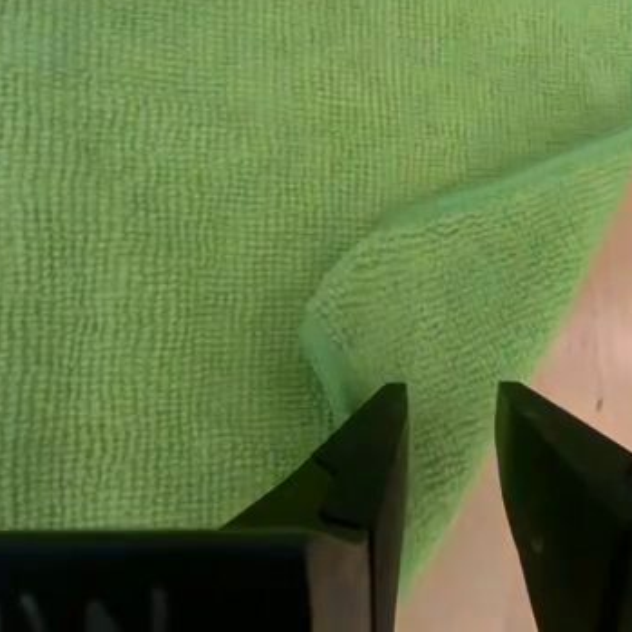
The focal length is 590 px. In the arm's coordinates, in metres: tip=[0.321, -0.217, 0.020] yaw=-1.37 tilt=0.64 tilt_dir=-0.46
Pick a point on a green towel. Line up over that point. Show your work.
Green towel: pixel (201, 203)
Where the gripper would land: (396, 412)
Error right in the picture ≈ -0.043 m
Error up in the picture ≈ 0.041 m
Picture right, in the arm's axes = (cos(yaw), sin(yaw)) = (cos(-1.37), sin(-1.37)) = (0.199, -0.980)
Picture up, in the arm's axes = (-sin(yaw), cos(yaw)) = (0.980, 0.199)
Move = error right × picture right + error up × picture up = -0.043 × (0.199, -0.980) + 0.041 × (0.980, 0.199) = (0.032, 0.050) m
New position = tip + move = (0.321, -0.217) + (0.032, 0.050) = (0.353, -0.167) m
Distance to move = √(0.032² + 0.050²) = 0.059 m
Lined up to begin with (within 0.02 m)? 0.059 ≥ 0.02, so no
